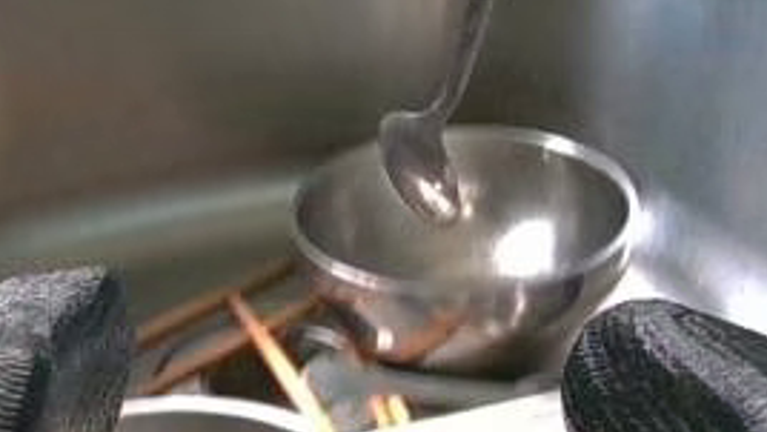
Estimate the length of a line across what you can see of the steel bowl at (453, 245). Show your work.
Physical size ≈ 14.1 cm
Opposite edges: (292, 228), (625, 265)
Size in pixels = √((625 - 292)² + (265 - 228)²) = 335 px
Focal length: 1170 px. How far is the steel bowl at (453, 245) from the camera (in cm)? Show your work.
Distance from the camera = focal length × physical size / size in pixels = 1170 × 14.1 / 335 = 49.2 cm
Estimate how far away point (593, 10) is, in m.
0.548
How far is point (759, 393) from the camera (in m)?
0.080
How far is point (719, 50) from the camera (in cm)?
49.8
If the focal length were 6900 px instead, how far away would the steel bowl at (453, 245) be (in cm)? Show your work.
Distance from the camera = focal length × physical size / size in pixels = 6900 × 14.1 / 335 = 290.4 cm
